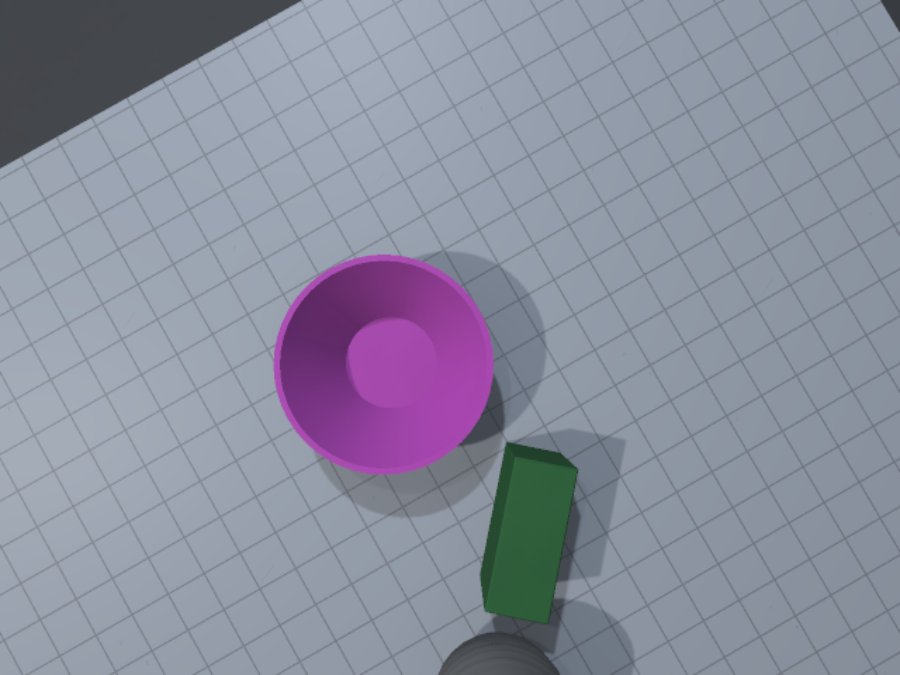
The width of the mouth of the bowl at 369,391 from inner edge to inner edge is 98 mm.
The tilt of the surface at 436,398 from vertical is 38 deg.
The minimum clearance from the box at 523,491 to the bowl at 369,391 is 23 mm.
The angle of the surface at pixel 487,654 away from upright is 12 deg.
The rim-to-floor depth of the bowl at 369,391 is 32 mm.
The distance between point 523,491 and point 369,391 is 96 mm.
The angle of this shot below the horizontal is 88 deg.
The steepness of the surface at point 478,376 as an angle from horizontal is 53 deg.
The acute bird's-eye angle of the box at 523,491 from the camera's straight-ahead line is 13 deg.
